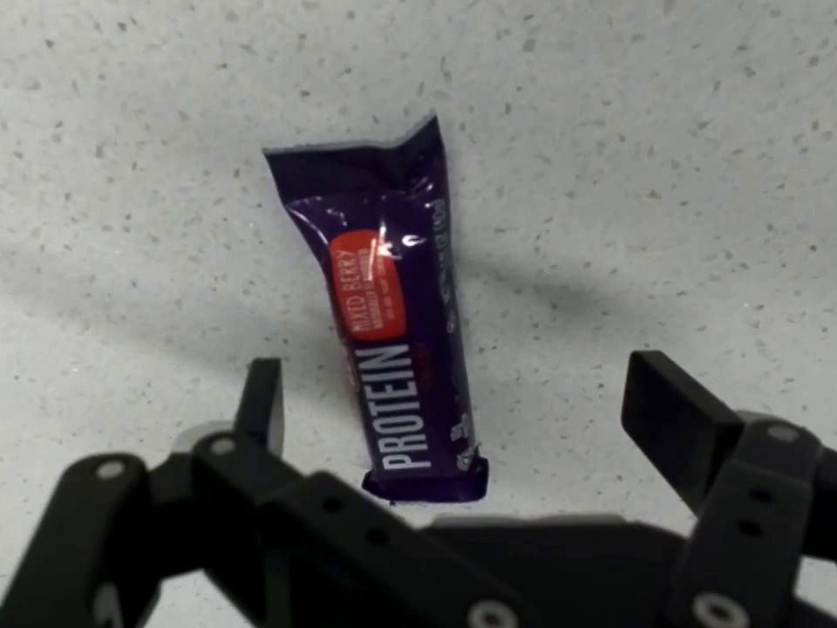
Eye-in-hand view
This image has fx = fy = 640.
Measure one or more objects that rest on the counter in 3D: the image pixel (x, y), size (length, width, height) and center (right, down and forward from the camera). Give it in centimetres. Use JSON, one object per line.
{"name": "purple protein bar", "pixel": [376, 221], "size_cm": [13.6, 4.6, 1.8], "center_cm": [-0.8, 0.8, 20.9]}

